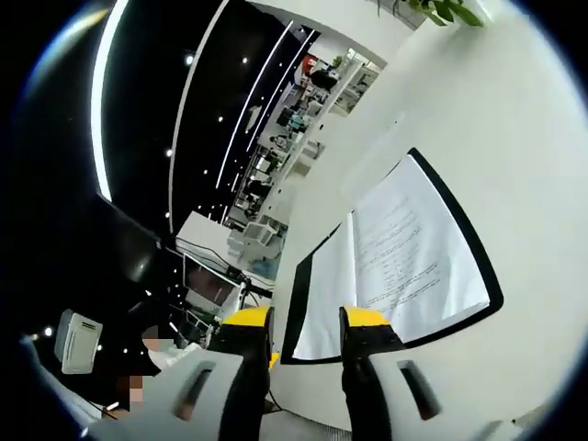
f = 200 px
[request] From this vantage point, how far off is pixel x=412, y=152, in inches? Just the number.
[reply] 12.2
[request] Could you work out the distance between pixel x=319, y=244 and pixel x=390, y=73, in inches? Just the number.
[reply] 31.1
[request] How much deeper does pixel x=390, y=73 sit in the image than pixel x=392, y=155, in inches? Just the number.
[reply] 8.2
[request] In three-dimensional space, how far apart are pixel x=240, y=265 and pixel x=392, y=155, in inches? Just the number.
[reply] 167.7
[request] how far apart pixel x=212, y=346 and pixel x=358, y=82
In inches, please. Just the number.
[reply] 166.9
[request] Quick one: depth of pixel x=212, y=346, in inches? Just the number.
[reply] 2.5
